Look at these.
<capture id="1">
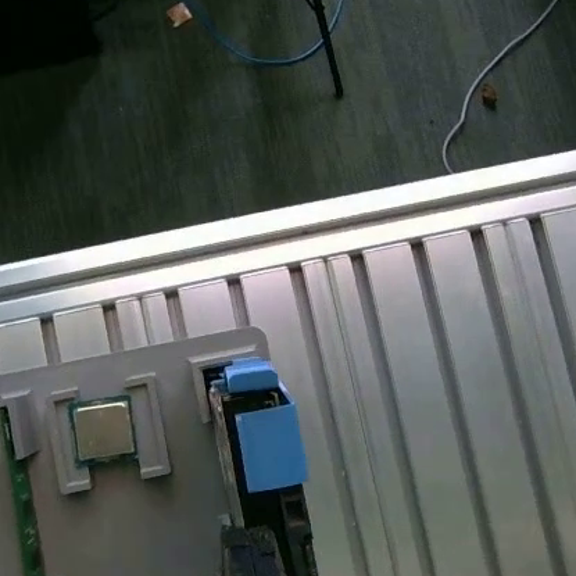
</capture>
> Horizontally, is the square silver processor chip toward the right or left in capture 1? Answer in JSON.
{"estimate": "left"}
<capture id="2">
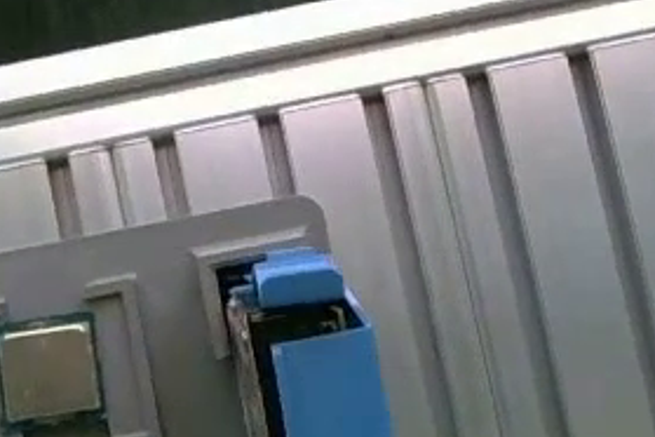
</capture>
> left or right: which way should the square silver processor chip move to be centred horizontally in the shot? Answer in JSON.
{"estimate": "right"}
